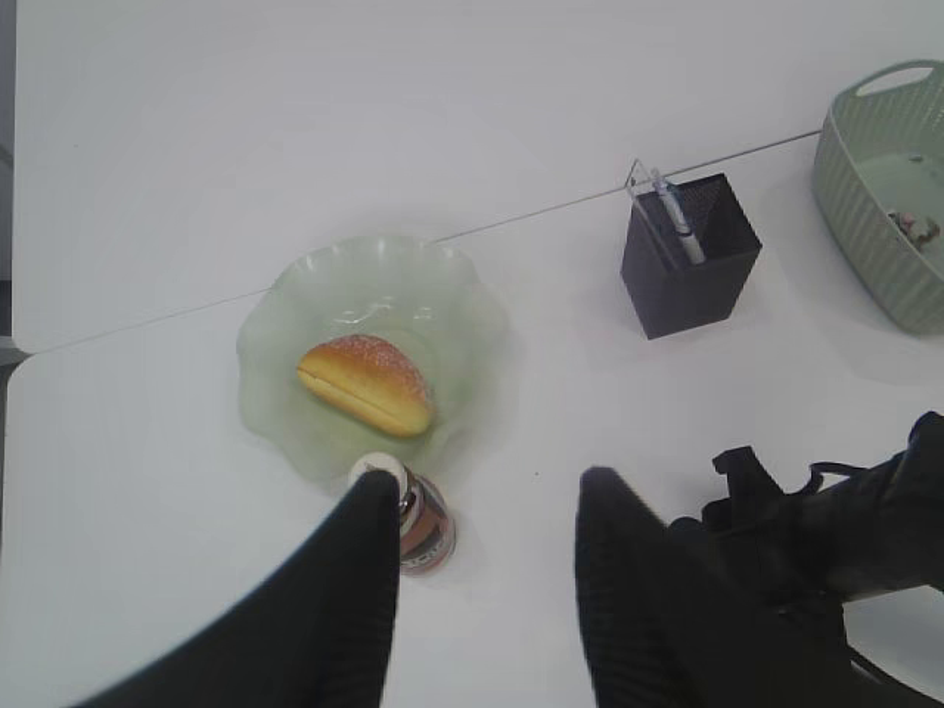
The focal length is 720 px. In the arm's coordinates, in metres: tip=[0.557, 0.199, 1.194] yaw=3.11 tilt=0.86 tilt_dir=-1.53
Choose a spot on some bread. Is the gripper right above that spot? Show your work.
Bread: at (359, 372)
Where the gripper would land: (527, 671)
Offset right in the picture ≈ -0.121 m
Offset up in the picture ≈ 0.200 m
Picture right, in the arm's axes = (cos(yaw), sin(yaw)) = (cos(3.11), sin(3.11)) = (-1.000, 0.032)
Picture up, in the arm's axes = (-sin(yaw), cos(yaw)) = (-0.032, -1.000)
Move = offset right × picture right + offset up × picture up = -0.121 × (-1.000, 0.032) + 0.200 × (-0.032, -1.000) = (0.115, -0.204) m
New position = tip + move = (0.557, 0.199) + (0.115, -0.204) = (0.672, -0.005) m
Distance to move = √(0.115² + (-0.204)²) = 0.234 m
Lined up (within 0.02 m)? 0.234 ≥ 0.02, so no
